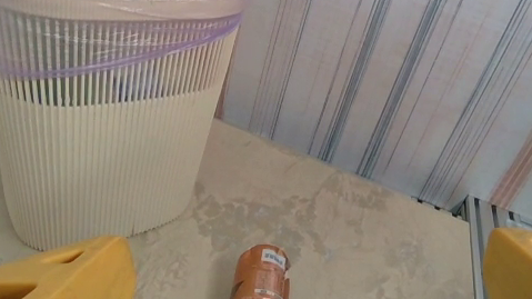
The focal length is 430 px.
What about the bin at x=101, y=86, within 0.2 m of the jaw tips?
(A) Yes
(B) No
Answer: (B) No
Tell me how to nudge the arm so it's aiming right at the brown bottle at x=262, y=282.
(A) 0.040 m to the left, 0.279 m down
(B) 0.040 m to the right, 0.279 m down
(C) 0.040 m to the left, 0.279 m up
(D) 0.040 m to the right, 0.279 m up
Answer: (A) 0.040 m to the left, 0.279 m down
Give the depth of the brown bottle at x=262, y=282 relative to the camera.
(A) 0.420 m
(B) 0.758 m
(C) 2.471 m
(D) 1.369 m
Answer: (A) 0.420 m
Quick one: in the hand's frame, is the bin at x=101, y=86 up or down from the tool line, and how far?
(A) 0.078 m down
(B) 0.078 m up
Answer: (A) 0.078 m down
